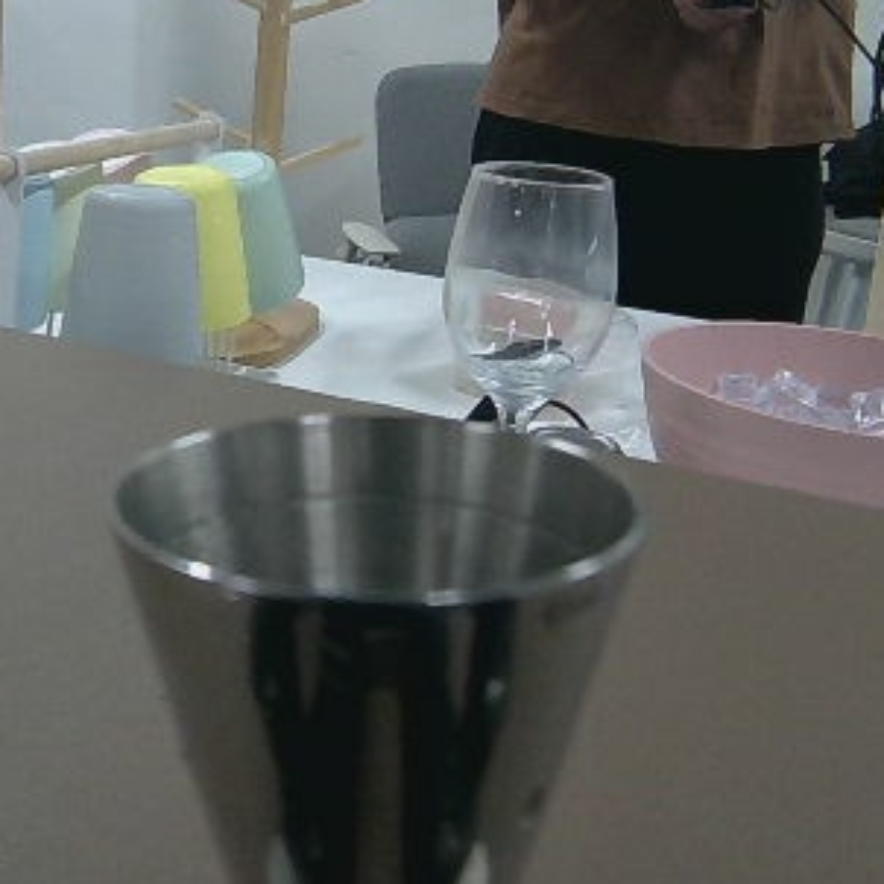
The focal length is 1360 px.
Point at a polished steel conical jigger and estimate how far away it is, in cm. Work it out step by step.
Position in the image: (428, 657)
Edge pixels: (168, 686), (583, 686)
Size in pixels = 583 − 168 = 415 px
Actual size ≈ 3.4 cm
Depth = focal length × actual size / size in pixels = 1360 × 3.4 / 415 = 11.1 cm
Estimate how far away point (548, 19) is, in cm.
138.0
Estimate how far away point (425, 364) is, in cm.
99.2
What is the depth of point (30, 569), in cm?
39.7
